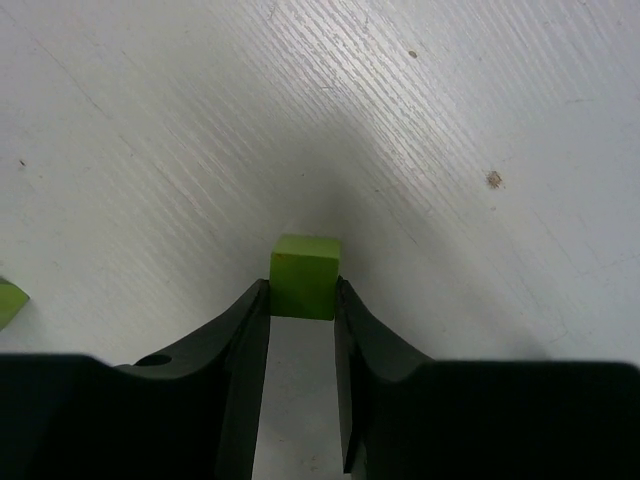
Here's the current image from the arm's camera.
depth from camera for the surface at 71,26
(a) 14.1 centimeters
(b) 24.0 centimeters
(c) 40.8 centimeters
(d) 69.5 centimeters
a
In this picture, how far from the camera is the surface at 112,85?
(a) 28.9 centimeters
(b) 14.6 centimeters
b
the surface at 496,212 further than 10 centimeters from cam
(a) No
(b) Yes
b
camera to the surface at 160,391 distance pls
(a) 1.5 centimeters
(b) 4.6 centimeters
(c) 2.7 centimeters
b
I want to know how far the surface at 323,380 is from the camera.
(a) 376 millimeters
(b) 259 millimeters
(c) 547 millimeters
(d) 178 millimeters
d
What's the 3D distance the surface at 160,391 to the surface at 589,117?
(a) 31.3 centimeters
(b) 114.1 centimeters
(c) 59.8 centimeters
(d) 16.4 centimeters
d
